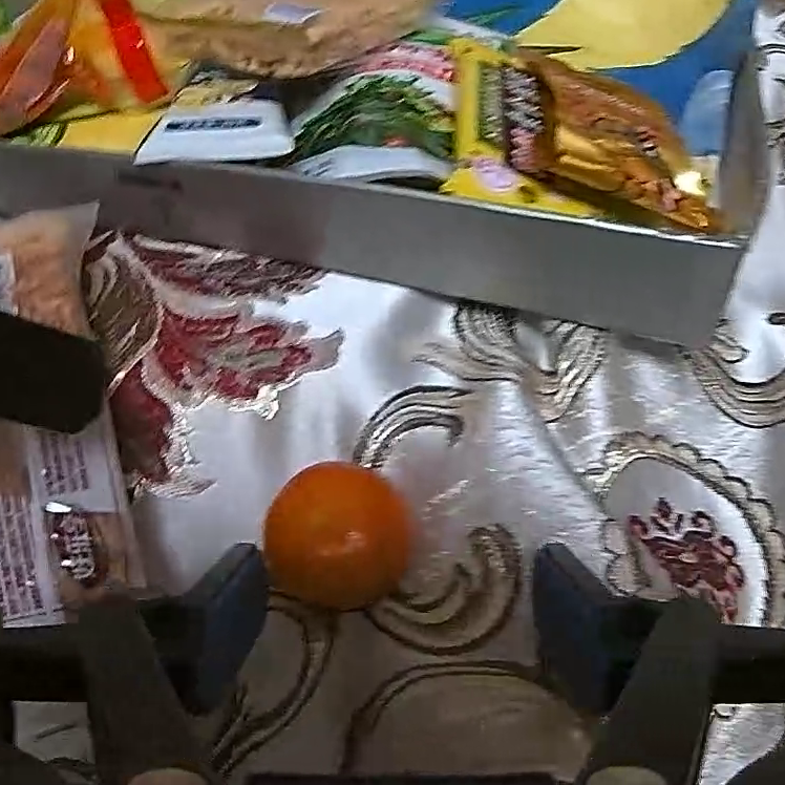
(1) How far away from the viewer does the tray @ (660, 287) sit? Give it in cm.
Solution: Approx. 19.1cm.
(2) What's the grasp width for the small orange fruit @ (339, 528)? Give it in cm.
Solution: Approx. 3.3cm.
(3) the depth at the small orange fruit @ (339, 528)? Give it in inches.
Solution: Approx. 6.6in.
